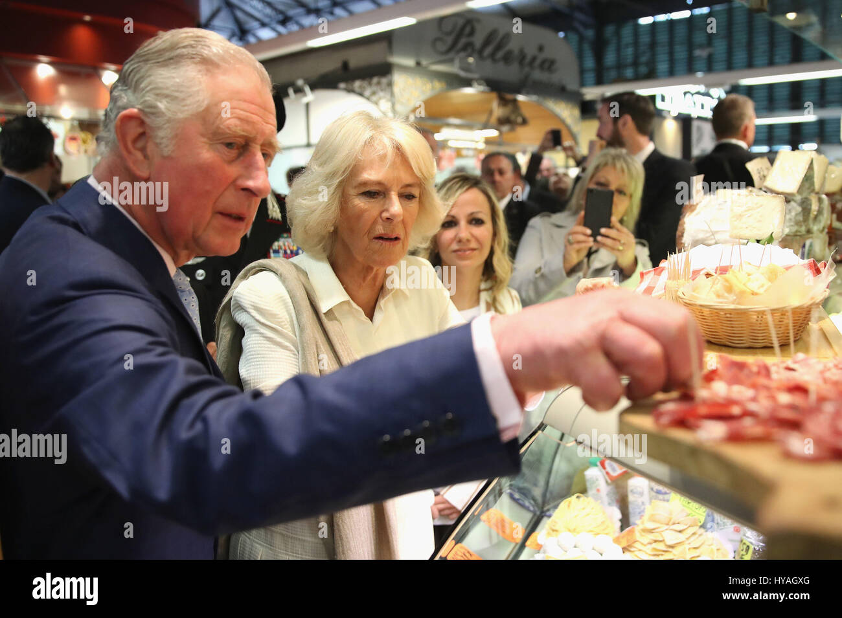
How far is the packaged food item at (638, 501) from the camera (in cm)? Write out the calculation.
Edge pixels: (636, 475), (637, 523)
True span ≈ 14.2 cm
Span in pixels = √((637 - 636)² + (523 - 475)²) = 48 px
Focal length ≈ 650 px
Distance = focal length × true span / span in pixels = 650 × 14.2 / 48 = 192.3 cm
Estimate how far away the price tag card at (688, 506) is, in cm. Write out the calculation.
Edge pixels: (671, 493), (705, 518)
True span ≈ 12.0 cm
Span in pixels = √((705 - 671)² + (518 - 493)²) = 42 px
Distance = focal length × true span / span in pixels = 650 × 12.0 / 42 = 185.7 cm
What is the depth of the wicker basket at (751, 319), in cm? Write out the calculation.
Edge pixels: (678, 300), (824, 297)
True span ≈ 26.8 cm
Span in pixels = √((824 - 678)² + (300 - 297)²) = 146 px
Distance = focal length × true span / span in pixels = 650 × 26.8 / 146 = 119.3 cm
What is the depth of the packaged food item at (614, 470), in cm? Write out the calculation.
Edge pixels: (602, 458), (618, 478)
True span ≈ 7.7 cm
Span in pixels = √((618 - 602)² + (478 - 458)²) = 26 px
Distance = focal length × true span / span in pixels = 650 × 7.7 / 26 = 192.5 cm
